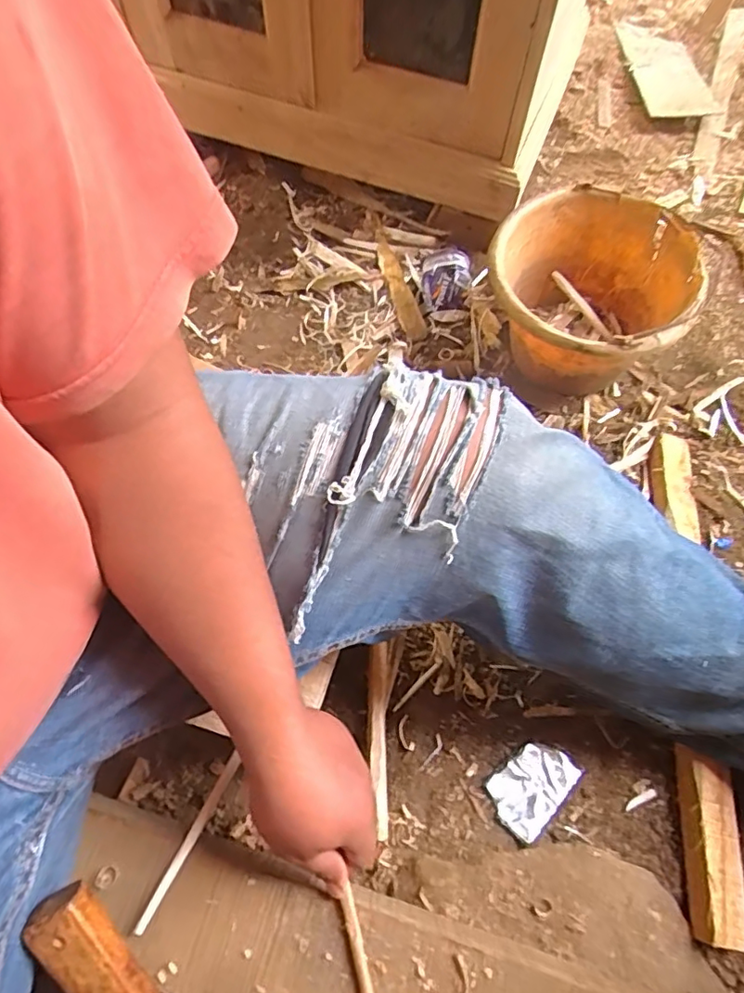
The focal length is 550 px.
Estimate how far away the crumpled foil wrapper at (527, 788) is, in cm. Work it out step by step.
Edges: (566, 755), (499, 823)
True size ≈ 9.2 cm
Size in the image = sqrt((566 - 499)^2 + (823 - 755)^2) = 95 px
Depth = focal length * true size / size in the image = 550 * 9.2 / 95 = 53.3 cm
